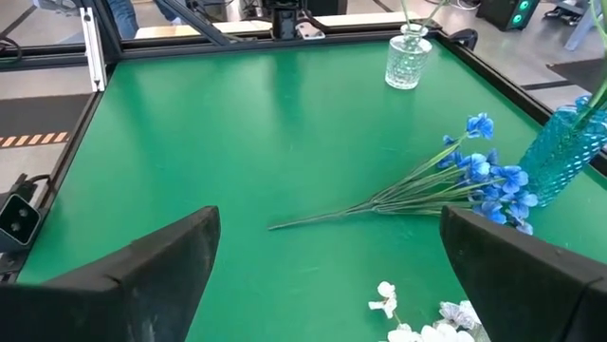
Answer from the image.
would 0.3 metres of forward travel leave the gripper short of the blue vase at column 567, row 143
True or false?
false
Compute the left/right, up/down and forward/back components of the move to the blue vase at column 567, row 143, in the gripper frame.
Move the gripper 0.269 metres right, 0.033 metres down and 0.216 metres forward.
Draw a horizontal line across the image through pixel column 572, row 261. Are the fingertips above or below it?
In the image, the fingertips are above pixel column 572, row 261.
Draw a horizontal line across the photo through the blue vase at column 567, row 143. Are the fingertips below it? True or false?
True.
